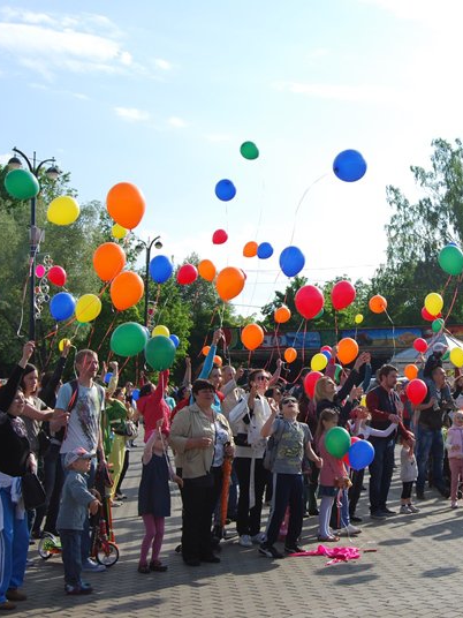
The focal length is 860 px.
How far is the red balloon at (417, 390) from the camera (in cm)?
1148.4
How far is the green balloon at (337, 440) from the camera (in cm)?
894.5
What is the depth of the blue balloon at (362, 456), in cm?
944.5
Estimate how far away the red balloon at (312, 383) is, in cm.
1122.7
